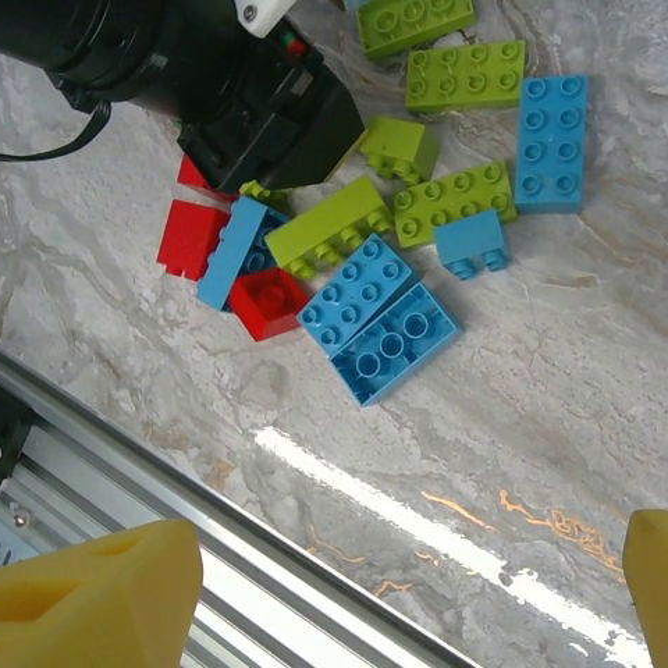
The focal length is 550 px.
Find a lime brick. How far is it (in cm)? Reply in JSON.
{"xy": [482, 75], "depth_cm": 28.0}
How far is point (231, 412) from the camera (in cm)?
32.8
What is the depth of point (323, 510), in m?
0.305
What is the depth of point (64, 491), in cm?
36.4
